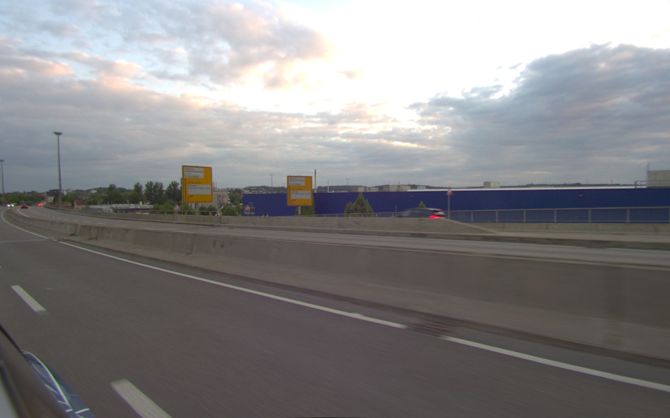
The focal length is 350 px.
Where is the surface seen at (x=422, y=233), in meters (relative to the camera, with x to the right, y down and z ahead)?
(4.13, 1.11, 15.60)

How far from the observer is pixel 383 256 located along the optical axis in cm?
605

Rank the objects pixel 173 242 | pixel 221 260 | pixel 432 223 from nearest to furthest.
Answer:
pixel 221 260 < pixel 173 242 < pixel 432 223

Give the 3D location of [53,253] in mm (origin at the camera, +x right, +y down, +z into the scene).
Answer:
(-10346, 1674, 13037)

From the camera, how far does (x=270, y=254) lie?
316 inches

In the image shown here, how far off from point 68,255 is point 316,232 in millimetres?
10973

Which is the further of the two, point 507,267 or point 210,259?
point 210,259

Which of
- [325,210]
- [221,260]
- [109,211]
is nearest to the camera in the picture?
[221,260]

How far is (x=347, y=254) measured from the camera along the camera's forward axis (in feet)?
21.6

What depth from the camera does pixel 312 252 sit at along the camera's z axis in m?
7.14

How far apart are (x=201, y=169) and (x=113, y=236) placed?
64.4ft

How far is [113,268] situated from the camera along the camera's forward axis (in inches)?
380

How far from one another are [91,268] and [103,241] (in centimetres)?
816

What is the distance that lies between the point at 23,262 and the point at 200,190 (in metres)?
23.8

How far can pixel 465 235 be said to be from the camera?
1408 centimetres

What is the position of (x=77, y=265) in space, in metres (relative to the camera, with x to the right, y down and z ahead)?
(-7.27, 1.63, 10.04)

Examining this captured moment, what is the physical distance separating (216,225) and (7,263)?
56.9ft

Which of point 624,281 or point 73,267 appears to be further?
point 73,267

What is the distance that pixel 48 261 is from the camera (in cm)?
1076

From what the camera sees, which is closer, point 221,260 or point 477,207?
point 221,260

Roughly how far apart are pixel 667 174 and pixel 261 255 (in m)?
64.7

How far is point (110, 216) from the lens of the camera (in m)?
48.8

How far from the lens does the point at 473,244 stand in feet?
41.7
